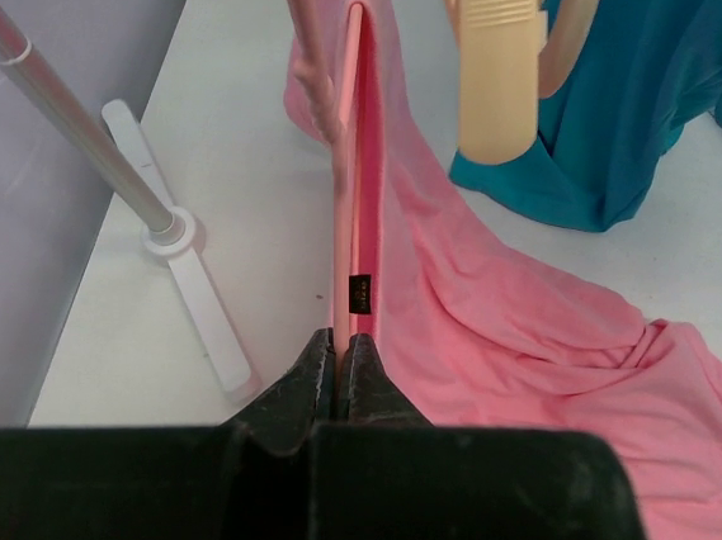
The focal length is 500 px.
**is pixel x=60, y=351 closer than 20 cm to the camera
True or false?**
false

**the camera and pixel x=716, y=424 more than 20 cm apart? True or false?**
true

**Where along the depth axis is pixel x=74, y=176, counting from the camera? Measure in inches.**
21.1

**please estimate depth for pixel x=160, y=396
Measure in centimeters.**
46.5

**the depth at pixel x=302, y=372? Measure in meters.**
0.108

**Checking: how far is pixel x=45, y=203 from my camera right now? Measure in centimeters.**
50.0

